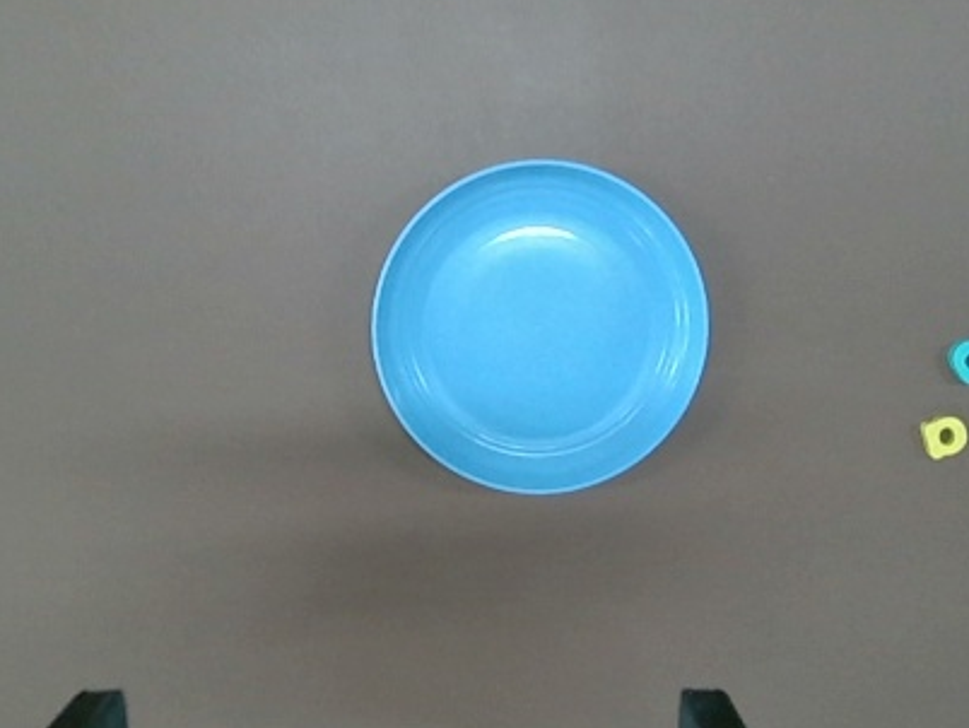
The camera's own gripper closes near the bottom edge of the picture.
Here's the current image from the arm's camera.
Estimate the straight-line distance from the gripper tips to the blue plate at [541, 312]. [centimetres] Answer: about 41.4 cm
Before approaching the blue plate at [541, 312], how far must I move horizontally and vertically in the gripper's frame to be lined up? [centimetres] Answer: 5.5 cm right, 5.4 cm up
